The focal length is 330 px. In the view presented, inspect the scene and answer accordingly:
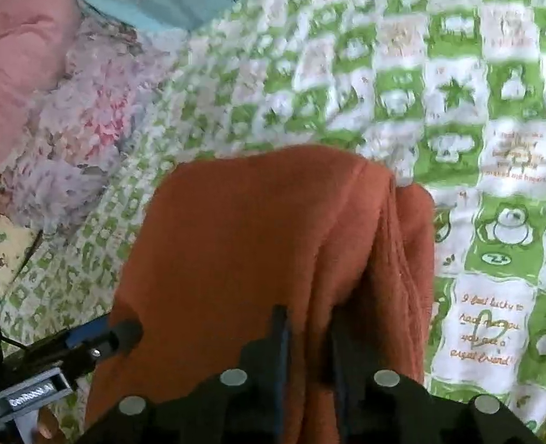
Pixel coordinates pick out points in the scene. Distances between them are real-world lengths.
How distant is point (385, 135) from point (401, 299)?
0.143 meters

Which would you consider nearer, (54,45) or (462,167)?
(462,167)

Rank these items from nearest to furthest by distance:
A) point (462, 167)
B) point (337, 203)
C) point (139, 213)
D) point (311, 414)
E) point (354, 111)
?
point (311, 414), point (337, 203), point (462, 167), point (354, 111), point (139, 213)

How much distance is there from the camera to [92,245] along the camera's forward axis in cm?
46.4

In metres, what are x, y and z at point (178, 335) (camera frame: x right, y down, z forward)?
(-0.052, 0.061, 0.169)

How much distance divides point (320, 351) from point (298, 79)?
25.1 centimetres

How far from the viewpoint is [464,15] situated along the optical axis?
0.185 m

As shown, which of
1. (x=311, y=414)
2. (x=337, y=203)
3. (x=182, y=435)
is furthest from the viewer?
(x=337, y=203)

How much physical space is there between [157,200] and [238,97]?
0.513ft

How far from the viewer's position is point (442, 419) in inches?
2.39

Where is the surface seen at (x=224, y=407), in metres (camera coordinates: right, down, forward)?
(-0.012, 0.042, 0.067)

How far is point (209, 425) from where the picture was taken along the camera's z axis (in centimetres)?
6.1

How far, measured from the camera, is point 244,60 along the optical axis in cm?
35.5

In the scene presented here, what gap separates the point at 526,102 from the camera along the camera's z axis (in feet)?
0.499

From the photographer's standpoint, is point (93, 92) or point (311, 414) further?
point (93, 92)

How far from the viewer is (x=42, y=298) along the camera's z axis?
1.646 feet

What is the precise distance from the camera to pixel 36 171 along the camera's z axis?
1.678ft

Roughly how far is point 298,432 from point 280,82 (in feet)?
0.954

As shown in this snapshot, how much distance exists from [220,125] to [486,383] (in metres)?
0.338

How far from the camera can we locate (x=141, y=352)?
0.186 m

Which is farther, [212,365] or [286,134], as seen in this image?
[286,134]

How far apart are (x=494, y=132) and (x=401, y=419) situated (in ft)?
0.585

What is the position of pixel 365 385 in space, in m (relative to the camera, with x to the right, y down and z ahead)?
(0.022, 0.040, 0.073)
